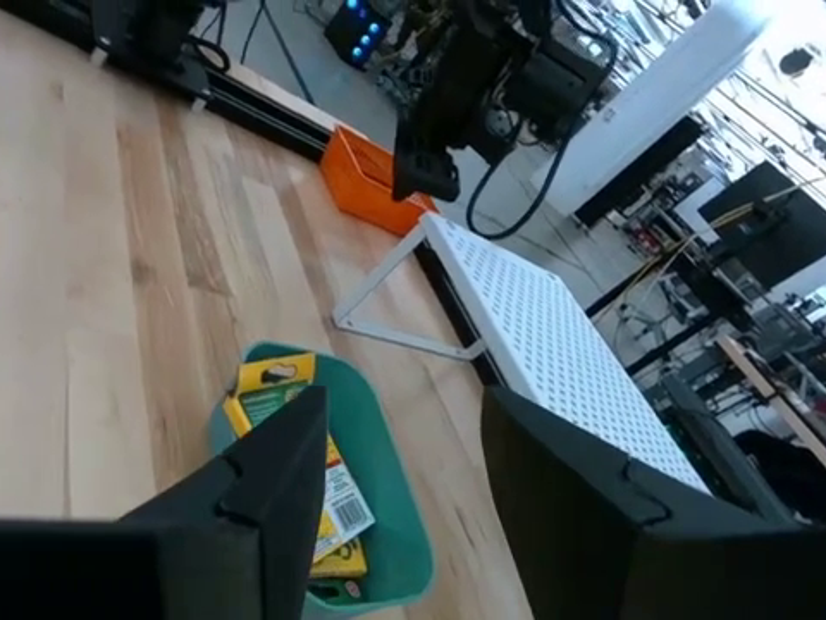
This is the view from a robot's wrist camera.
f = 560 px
Projected onto the approach axis, the distance from the fingertips to the teal bin at column 396, row 541 comes to 0.168 m.
In the gripper frame, the teal bin at column 396, row 541's up/down displacement from the approach line is 0.187 m down.
